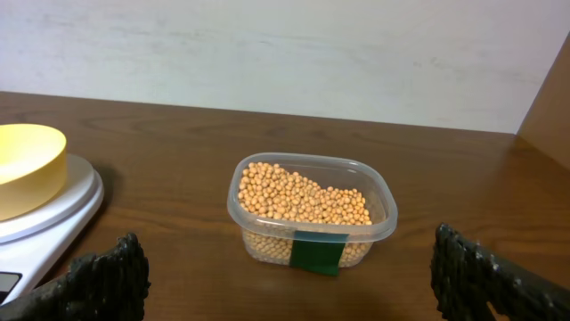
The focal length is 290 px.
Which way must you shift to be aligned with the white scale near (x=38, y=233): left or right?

left

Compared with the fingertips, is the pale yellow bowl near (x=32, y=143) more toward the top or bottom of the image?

top

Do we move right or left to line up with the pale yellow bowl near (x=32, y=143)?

left

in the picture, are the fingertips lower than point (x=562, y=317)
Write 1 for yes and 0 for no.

0

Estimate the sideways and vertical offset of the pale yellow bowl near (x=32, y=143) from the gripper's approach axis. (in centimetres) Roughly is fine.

left by 27 / down by 4

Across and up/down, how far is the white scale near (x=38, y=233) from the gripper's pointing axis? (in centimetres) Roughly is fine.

left by 23 / down by 10

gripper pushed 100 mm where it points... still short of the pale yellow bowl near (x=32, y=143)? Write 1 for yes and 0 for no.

1

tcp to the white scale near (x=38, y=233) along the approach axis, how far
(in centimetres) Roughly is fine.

14

